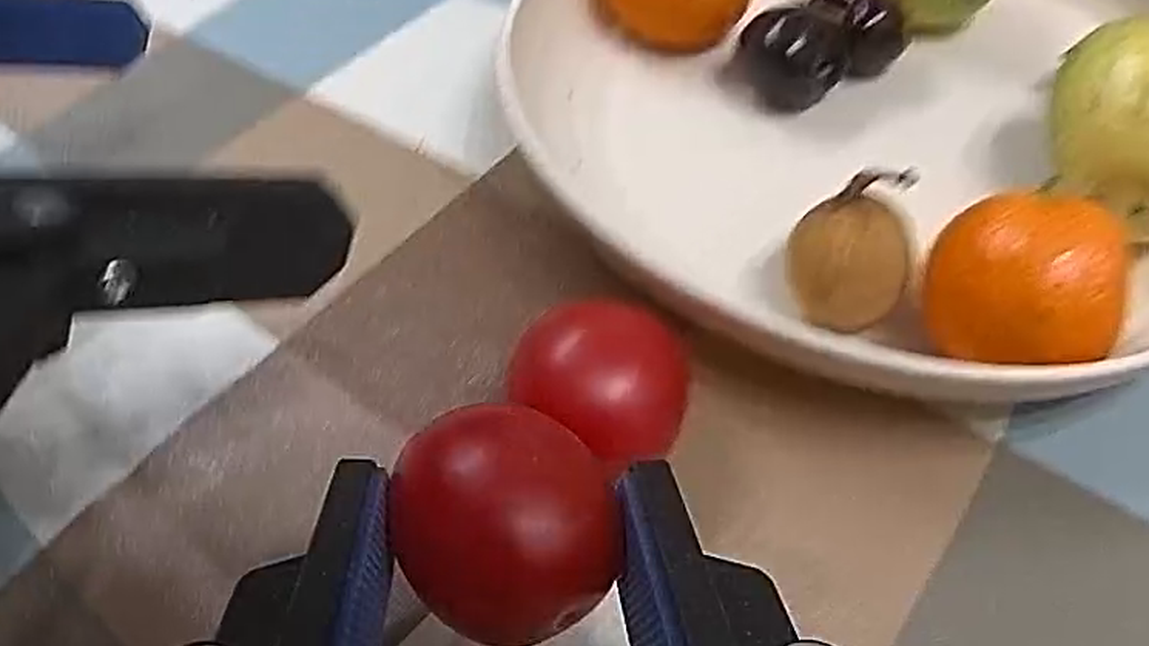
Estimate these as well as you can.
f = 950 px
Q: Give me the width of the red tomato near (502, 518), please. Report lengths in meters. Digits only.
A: 0.028
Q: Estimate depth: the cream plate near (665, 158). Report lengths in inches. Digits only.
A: 8.7
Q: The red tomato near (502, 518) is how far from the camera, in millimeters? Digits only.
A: 108
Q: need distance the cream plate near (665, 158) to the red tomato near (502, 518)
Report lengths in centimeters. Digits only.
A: 13.1
